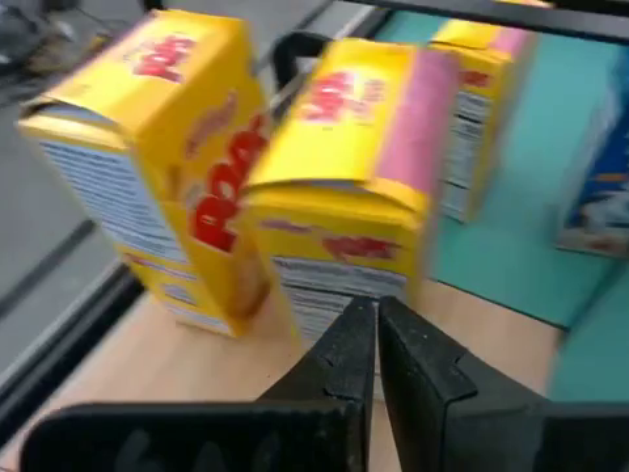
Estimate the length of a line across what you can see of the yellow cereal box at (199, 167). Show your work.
True size ≈ 7.5 cm
Edge pixels: (110, 238), (265, 115)
Size in pixels = √((265 - 110)² + (238 - 115)²) = 198 px
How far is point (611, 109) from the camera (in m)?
0.205
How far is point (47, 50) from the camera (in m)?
2.384
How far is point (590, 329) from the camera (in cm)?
23.8
